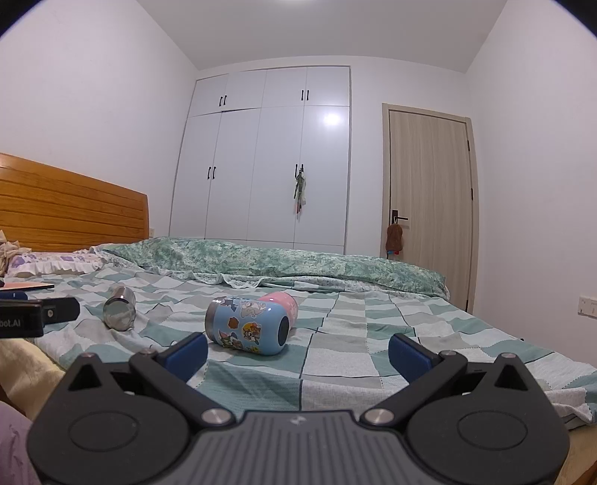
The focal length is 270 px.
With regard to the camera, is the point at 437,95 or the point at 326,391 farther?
the point at 437,95

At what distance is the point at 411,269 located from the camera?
1186mm

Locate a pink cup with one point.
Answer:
(280, 300)

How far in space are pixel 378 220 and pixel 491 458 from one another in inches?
91.52

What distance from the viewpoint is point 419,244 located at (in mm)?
2177

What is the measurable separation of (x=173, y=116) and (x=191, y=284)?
7.160 feet

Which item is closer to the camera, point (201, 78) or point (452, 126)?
point (452, 126)

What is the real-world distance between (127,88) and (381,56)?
241.0 cm

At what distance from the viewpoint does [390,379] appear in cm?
30.9

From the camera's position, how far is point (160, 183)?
2.309 metres

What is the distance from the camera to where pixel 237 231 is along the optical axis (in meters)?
2.420

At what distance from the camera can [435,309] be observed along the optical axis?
0.734 meters

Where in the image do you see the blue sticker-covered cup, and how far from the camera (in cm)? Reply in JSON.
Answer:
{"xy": [248, 327], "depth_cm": 37.7}

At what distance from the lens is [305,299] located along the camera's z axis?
3.013ft

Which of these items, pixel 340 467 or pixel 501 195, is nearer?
pixel 340 467

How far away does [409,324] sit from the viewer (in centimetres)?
59.7

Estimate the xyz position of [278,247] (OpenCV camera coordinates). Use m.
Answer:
(-0.155, -0.194, 2.360)

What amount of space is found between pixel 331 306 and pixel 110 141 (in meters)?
2.000

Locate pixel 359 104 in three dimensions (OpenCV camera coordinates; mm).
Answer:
(579, -1536, 2211)
